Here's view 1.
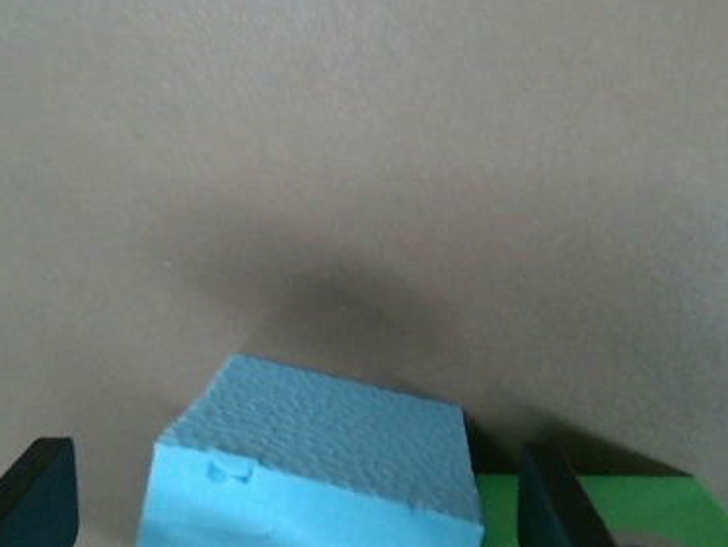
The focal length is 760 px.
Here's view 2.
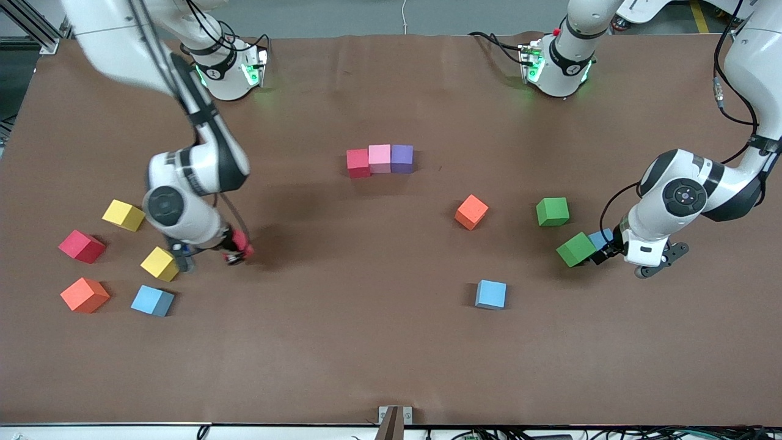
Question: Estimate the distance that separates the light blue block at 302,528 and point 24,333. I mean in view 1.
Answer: 101 mm

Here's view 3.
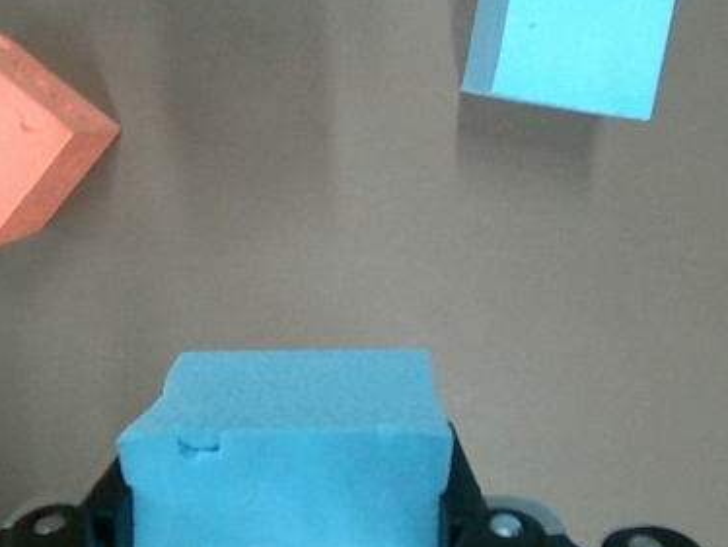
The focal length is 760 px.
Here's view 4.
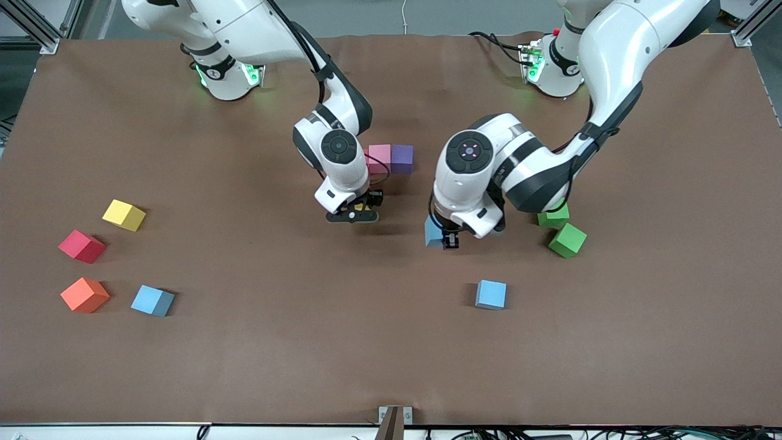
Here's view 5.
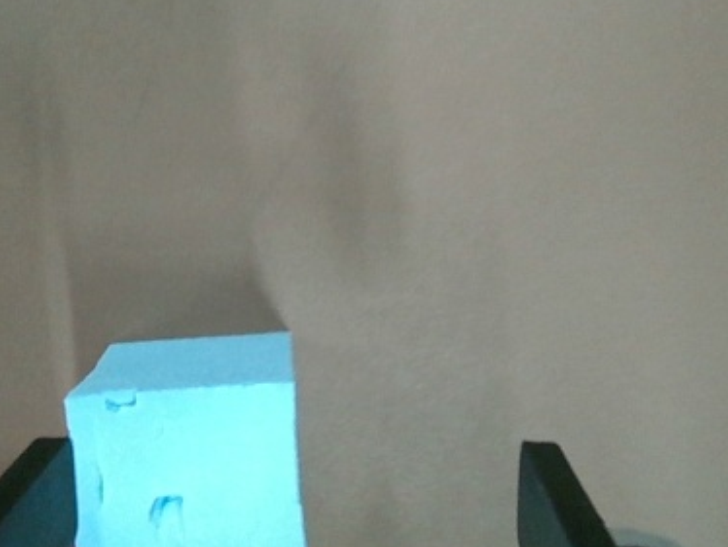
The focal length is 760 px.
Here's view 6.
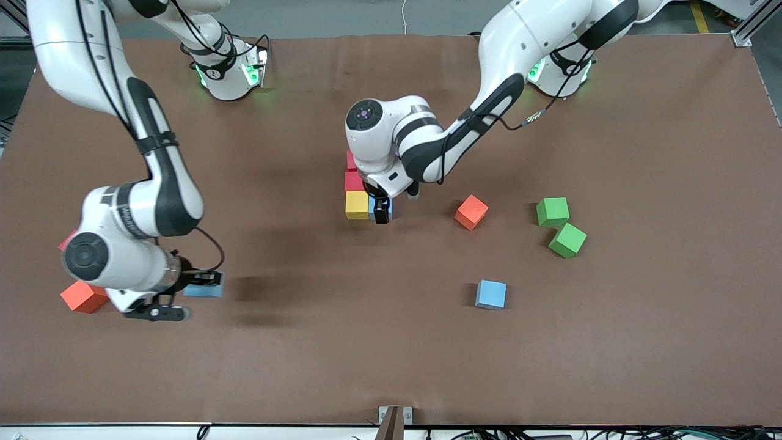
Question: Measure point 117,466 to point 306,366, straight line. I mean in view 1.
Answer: 57 mm

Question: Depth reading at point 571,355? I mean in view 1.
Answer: 187 mm

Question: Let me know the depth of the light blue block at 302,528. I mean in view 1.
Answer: 134 mm

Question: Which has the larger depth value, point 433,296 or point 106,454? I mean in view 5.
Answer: Point 433,296

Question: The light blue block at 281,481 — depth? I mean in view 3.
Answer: 134 mm

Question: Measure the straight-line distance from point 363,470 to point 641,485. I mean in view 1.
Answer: 83 mm

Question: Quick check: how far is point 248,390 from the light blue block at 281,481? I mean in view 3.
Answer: 23 mm

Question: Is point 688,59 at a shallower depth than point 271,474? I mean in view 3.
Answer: No

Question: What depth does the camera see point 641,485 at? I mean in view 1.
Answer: 187 mm

